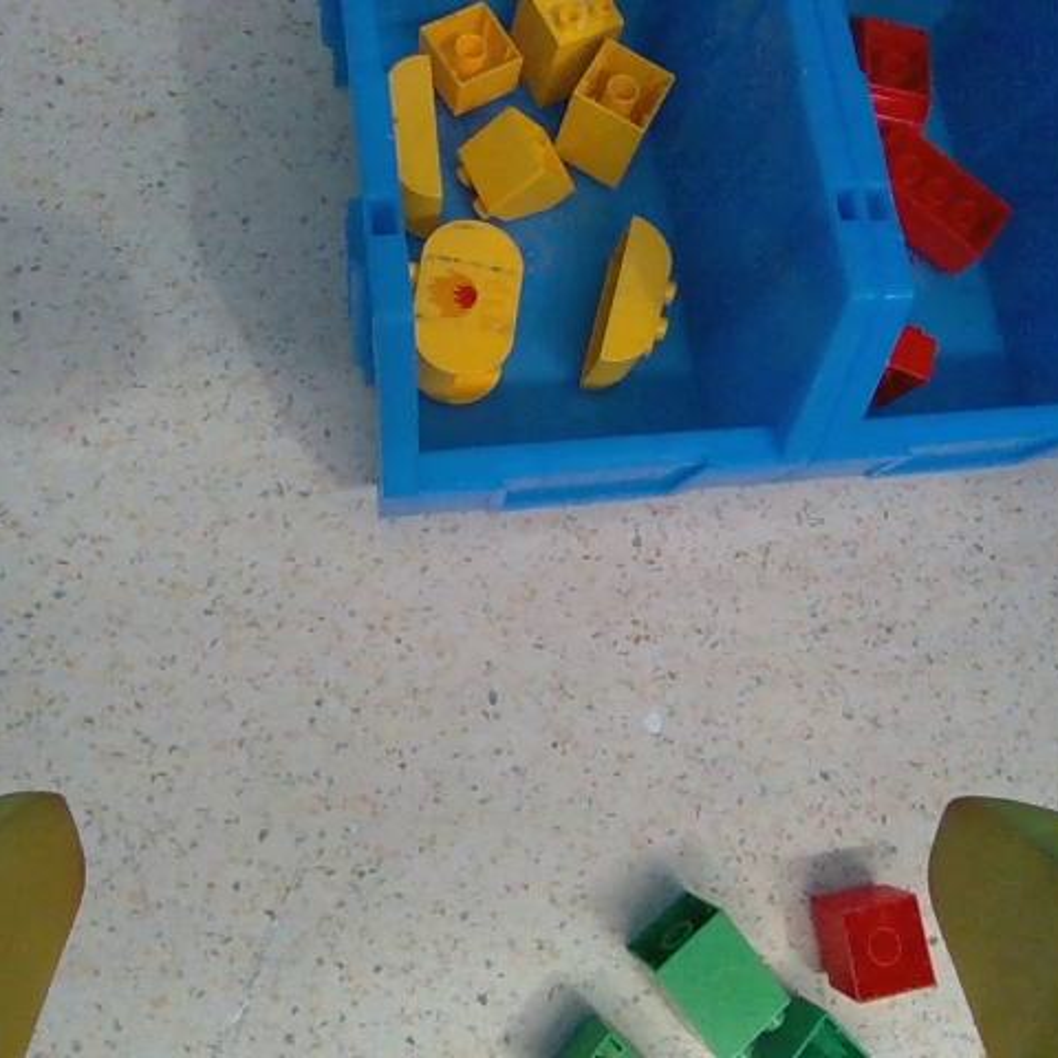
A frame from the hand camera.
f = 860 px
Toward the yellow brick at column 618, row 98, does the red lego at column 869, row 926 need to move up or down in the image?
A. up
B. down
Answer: A. up
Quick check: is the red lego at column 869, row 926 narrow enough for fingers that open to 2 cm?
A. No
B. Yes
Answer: A. No
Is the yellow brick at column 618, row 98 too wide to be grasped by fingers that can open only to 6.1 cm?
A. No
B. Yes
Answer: A. No
